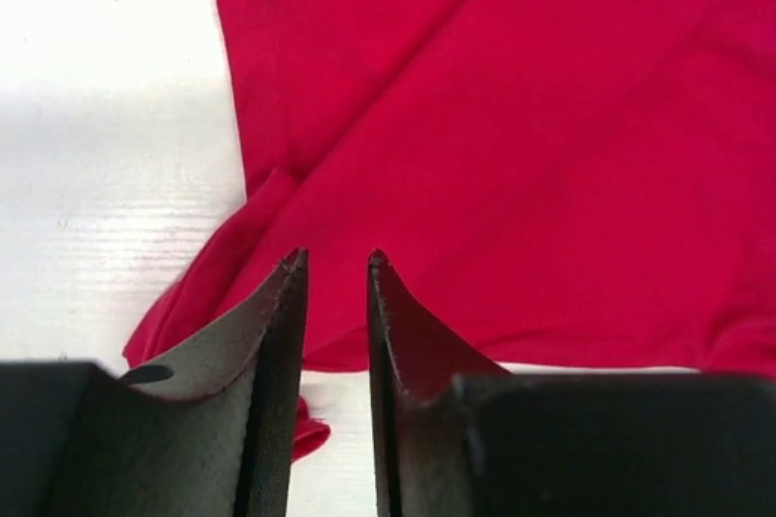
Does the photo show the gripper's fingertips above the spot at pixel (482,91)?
No
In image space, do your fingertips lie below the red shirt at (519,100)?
Yes
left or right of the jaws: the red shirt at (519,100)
Right
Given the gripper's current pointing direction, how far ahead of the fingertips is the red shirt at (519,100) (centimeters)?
9.7 cm
